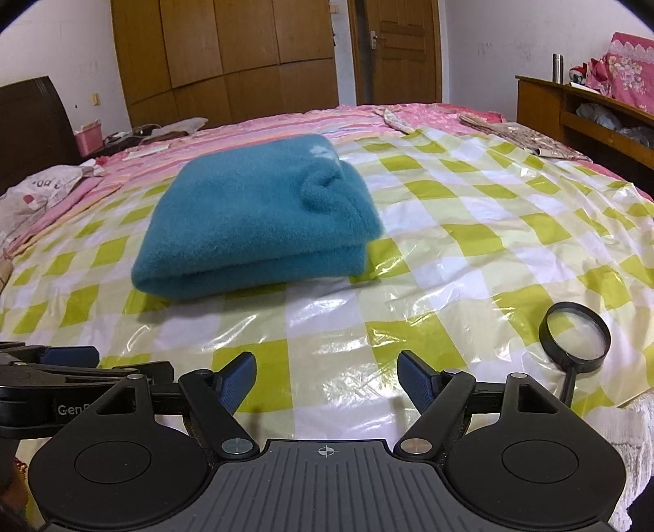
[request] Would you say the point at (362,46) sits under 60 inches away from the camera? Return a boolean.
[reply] False
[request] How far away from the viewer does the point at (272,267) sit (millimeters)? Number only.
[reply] 240
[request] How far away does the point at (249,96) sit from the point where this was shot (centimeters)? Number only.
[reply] 191.5
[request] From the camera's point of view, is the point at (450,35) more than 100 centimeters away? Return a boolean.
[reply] True
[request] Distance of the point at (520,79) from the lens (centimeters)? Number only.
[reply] 109.9
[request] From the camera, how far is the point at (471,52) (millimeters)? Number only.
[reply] 1910
